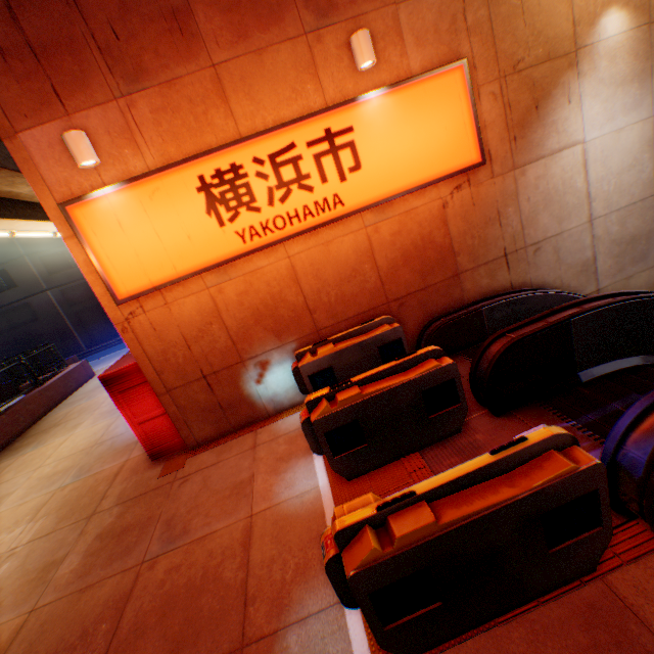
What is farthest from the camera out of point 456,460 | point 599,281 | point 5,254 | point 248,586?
point 5,254

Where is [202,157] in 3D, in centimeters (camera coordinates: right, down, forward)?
(-191, -261, 504)

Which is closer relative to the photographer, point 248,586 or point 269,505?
point 248,586

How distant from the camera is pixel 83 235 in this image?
16.6 feet

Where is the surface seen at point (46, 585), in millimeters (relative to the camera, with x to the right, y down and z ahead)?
(-3884, 3572, 4527)

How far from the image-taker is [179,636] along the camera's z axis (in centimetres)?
327

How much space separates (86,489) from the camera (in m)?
6.50

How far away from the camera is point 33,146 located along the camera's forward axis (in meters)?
4.81

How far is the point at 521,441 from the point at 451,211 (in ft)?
15.9

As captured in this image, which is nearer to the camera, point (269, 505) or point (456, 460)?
point (456, 460)

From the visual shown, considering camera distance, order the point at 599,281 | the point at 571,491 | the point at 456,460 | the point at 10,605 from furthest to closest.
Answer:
the point at 599,281, the point at 10,605, the point at 456,460, the point at 571,491

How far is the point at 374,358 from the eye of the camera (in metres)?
5.90

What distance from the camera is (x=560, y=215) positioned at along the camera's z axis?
6.51 m

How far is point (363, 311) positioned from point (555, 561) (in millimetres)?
4500

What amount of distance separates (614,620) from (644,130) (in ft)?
27.0

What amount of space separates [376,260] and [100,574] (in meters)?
6.28

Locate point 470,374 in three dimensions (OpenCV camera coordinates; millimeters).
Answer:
(2027, 671, 4617)

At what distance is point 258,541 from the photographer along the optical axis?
13.0 ft

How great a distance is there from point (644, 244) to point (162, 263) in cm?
966

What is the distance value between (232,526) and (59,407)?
42.7 feet

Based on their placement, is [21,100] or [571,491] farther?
[21,100]

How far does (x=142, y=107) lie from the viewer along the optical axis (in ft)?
16.1

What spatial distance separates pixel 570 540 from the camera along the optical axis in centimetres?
247
